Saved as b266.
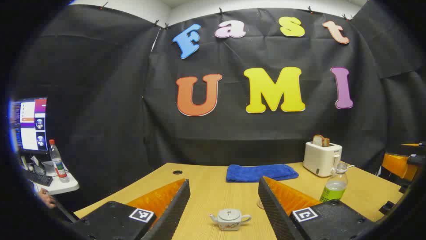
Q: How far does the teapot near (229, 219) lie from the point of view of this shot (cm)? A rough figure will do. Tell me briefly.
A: That's 23 cm.
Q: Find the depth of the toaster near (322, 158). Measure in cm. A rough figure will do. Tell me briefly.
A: About 44 cm.
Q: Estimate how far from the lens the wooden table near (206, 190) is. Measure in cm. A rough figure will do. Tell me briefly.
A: Its depth is about 49 cm.
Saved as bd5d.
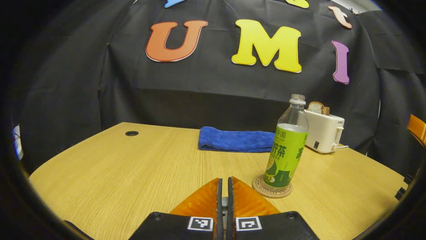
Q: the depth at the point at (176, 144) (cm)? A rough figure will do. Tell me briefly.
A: Close to 43 cm.
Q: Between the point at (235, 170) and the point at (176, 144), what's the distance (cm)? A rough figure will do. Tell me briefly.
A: Looks like 21 cm.
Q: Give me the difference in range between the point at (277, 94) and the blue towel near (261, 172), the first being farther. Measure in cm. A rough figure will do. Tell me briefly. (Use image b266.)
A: It's 12 cm deeper.
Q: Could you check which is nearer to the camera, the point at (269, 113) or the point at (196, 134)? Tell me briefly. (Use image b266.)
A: The point at (269, 113), I think.
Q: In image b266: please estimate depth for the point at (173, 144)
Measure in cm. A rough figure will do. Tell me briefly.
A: 87 cm from the camera.
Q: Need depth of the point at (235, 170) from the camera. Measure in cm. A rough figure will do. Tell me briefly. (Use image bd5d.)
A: 31 cm from the camera.
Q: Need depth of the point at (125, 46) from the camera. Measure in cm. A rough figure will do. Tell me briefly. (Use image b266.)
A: About 76 cm from the camera.
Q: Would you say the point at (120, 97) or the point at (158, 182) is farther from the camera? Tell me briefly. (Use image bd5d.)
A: That would be the point at (120, 97).
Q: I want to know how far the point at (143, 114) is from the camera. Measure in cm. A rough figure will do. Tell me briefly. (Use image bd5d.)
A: Approximately 63 cm.
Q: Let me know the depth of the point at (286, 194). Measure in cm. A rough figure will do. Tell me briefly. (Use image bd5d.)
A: 20 cm or so.
